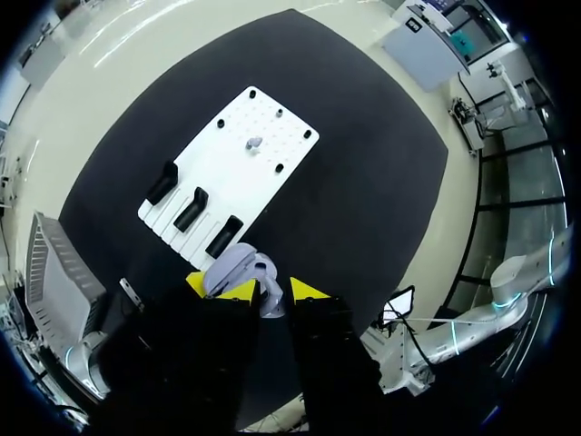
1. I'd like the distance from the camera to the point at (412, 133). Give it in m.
0.375 meters
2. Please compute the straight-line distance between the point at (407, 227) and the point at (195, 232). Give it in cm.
40.5 centimeters
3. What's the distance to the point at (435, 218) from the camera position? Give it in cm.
117.0 centimeters
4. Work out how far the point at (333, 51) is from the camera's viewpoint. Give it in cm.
35.2 centimeters
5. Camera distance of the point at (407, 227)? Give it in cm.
34.6 centimeters
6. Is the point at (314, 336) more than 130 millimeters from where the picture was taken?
no
